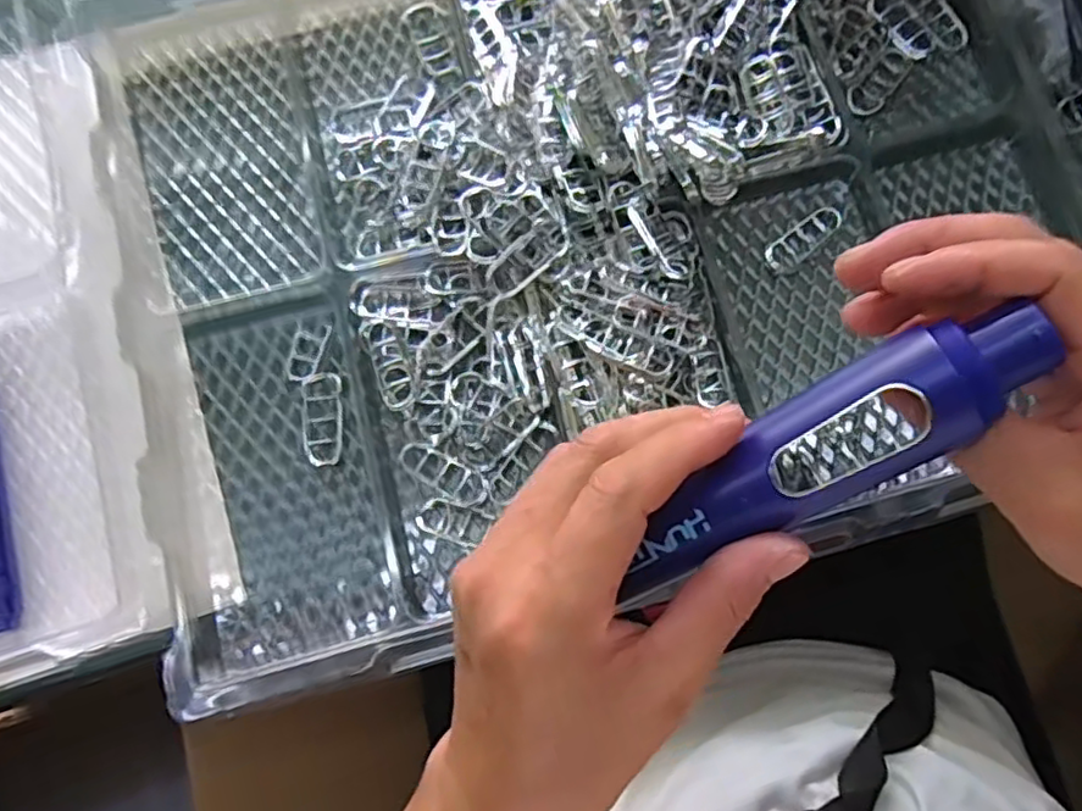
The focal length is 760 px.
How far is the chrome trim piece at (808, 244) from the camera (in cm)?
45.0
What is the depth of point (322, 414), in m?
0.42
